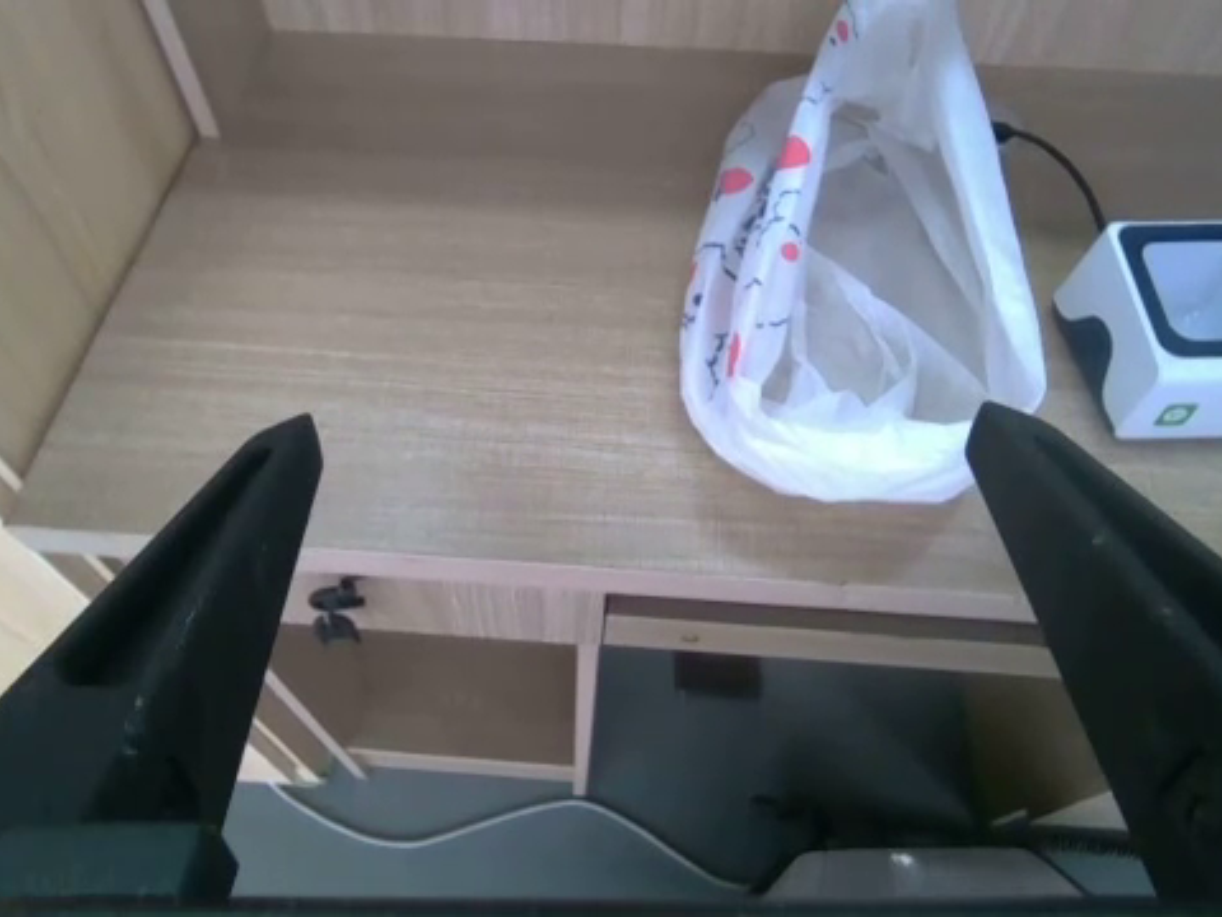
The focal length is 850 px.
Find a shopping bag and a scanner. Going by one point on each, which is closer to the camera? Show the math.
Shopping bag: at (843, 281), depth ≈ 52.1 cm
Scanner: at (1195, 322), depth ≈ 44.6 cm
Compare the depths: 44.6 < 52.1
Closer to the camera: scanner
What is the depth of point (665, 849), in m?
1.016
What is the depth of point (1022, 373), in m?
0.401
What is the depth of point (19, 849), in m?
0.064
